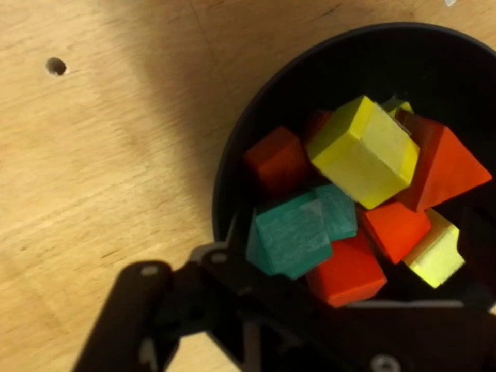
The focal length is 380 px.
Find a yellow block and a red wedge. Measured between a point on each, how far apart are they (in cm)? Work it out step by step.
Yellow block: at (363, 154), depth: about 16.1 cm
Red wedge: at (446, 173), depth: about 17.5 cm
Difference in the image plane: about 4.2 cm
Depth difference = 17.5 - 16.1 = 1.4 cm
Distance = sqrt(difference in the image plane^2 + depth difference^2) = sqrt(4.2^2 + 1.4^2) = 4.4 cm
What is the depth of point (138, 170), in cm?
22.4
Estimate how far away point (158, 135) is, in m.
0.221
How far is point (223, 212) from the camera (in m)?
0.181
